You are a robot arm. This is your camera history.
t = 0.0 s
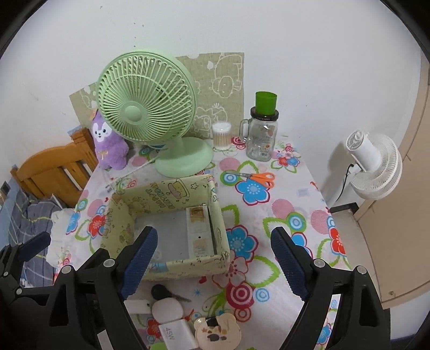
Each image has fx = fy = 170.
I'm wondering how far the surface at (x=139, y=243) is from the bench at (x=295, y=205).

roughly 13.7 inches

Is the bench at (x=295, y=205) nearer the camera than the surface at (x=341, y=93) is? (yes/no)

yes

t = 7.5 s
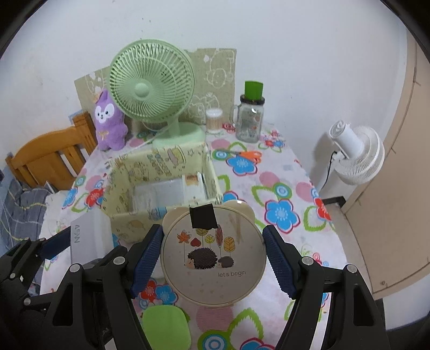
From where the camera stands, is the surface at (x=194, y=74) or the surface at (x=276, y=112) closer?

It looks like the surface at (x=194, y=74) is nearer.

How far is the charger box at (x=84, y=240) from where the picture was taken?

That's 4.3 inches.

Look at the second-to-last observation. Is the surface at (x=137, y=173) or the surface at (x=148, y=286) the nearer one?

That would be the surface at (x=148, y=286).

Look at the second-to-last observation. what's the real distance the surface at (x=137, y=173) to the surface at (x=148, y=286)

Best guess: 12.8 inches.

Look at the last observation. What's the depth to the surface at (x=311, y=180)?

Close to 35.3 inches.

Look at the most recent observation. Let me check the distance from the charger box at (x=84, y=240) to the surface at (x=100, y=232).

Just about 0.8 inches.

